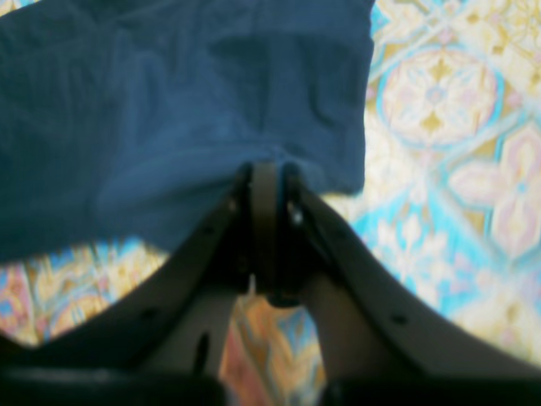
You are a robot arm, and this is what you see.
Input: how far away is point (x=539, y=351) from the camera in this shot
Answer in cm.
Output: 18.4 cm
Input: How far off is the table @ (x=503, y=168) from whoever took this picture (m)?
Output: 0.209 m
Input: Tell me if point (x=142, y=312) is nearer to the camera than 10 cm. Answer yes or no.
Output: yes
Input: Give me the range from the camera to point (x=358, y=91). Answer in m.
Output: 0.229 m
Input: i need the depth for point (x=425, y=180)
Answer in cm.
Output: 22.2 cm
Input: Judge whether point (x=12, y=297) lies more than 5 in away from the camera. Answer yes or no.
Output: yes
